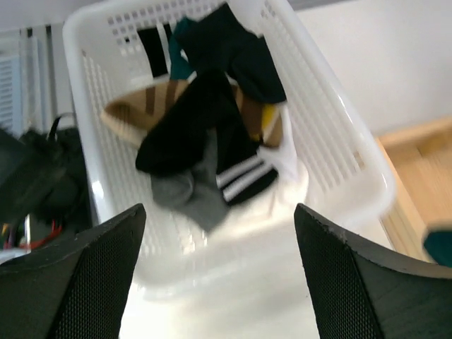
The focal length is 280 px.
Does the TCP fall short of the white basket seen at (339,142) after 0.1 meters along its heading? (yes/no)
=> Yes.
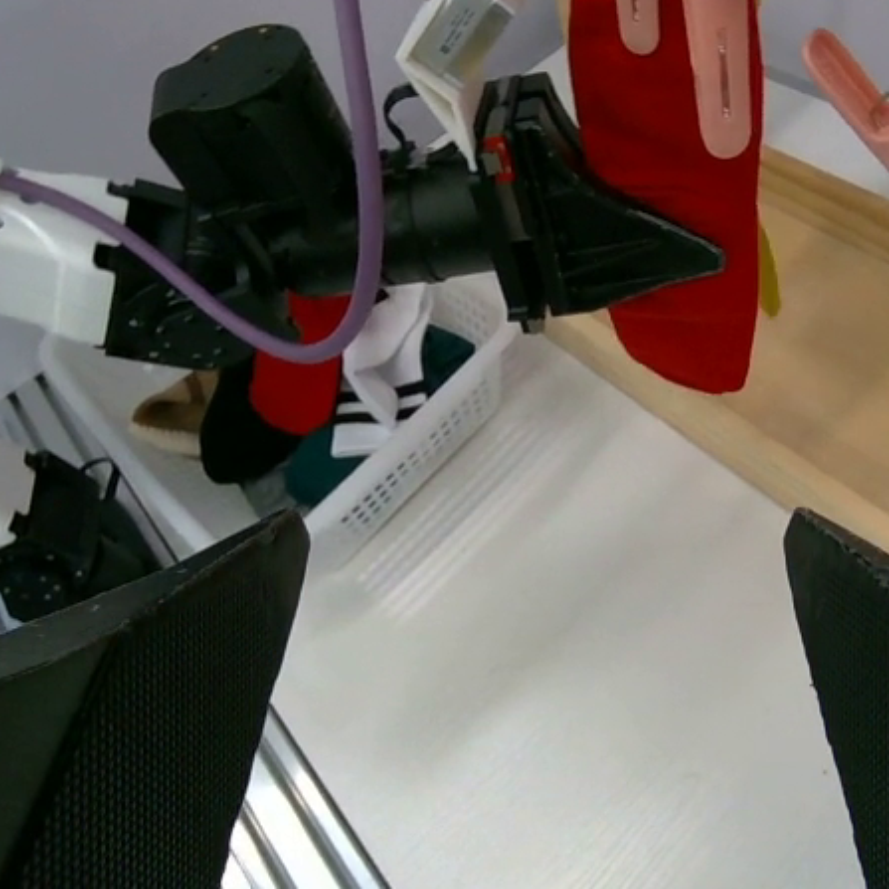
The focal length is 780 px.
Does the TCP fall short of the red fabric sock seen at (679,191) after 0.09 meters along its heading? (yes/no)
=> Yes.
